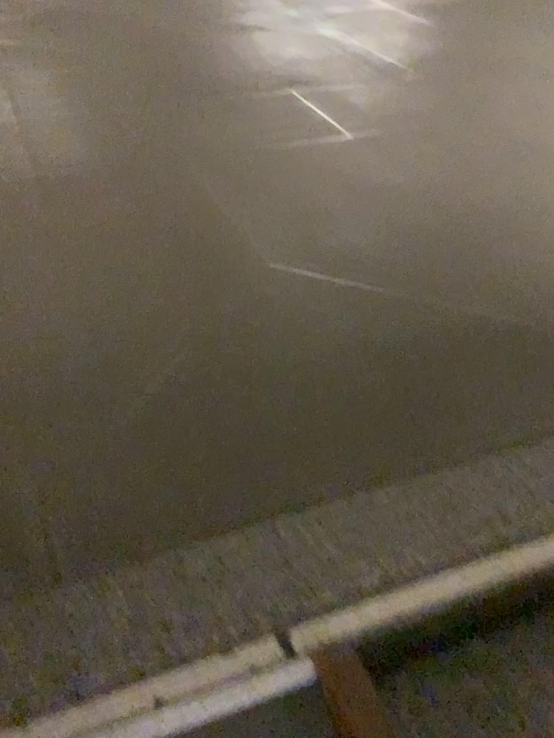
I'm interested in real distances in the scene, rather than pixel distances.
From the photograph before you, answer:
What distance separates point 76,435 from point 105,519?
29 cm

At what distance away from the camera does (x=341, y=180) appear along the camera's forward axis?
306 cm

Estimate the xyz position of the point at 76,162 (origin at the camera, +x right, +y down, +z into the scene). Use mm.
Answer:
(-837, -862, 3208)

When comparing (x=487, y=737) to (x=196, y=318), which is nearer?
(x=487, y=737)

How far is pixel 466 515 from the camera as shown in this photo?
1621mm

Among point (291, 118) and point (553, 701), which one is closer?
point (553, 701)

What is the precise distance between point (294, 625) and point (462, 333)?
3.53 feet

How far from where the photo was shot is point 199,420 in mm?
1870

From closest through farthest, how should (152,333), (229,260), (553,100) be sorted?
1. (152,333)
2. (229,260)
3. (553,100)

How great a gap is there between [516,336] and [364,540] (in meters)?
0.90

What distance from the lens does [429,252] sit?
257 centimetres

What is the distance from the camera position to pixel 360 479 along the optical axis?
5.61 ft

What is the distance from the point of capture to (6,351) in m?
2.09

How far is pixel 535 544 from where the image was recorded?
5.05 feet

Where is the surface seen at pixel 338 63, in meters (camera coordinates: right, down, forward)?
(0.37, -1.84, 4.58)

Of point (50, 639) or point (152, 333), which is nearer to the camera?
point (50, 639)

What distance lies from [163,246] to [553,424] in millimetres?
1398

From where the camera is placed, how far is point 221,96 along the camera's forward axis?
3.98 meters

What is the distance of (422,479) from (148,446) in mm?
624

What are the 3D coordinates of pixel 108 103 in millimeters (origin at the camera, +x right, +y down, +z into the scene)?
(-848, -1338, 3869)

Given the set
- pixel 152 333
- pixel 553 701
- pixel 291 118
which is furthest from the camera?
pixel 291 118

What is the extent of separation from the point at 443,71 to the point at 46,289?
10.2 ft

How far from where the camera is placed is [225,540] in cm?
157
